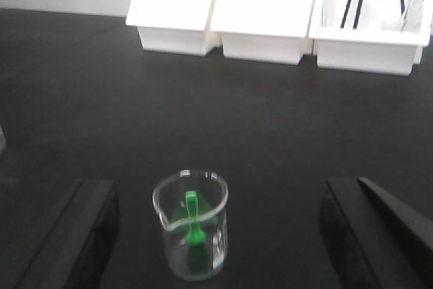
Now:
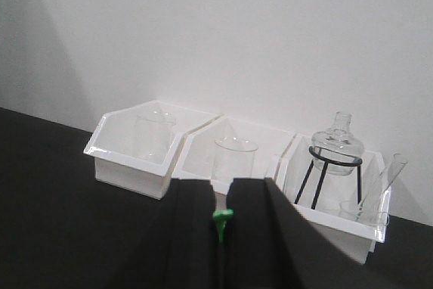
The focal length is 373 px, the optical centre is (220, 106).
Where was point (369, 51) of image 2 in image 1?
out of view
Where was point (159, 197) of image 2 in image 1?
[203, 54]
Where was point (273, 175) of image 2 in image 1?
[310, 7]
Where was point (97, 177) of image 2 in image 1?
[144, 47]
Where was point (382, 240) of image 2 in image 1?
[427, 44]
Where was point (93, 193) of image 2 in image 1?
[143, 59]
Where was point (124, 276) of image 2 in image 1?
on the gripper
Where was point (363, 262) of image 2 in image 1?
[409, 73]
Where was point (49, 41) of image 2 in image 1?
out of view
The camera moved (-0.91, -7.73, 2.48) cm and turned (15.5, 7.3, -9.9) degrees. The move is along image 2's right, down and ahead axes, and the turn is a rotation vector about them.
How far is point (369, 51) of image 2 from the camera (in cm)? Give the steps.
Same point in image 1: out of view, so can't triangulate
Estimated depth ≈ 67.6 cm
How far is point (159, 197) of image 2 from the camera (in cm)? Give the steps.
Same point in image 1: (203, 54)
Lens distortion: small
Corrected for the turn = (203, 54) rotated by (-15.5, -7.3, 9.9) degrees = (155, 149)
Shift in y = 149 − 197 = -48 px
Pixels from centre = 149 − 106 = 43 px
Depth = (focal length × move down − pixels from centre × move ahead) / shift = (373 × (-7.73) − 43 × 2.48) / (-48) = (-2883.29 − 106.64) / (-48) = -2989.93 / (-48) = 62.3 cm
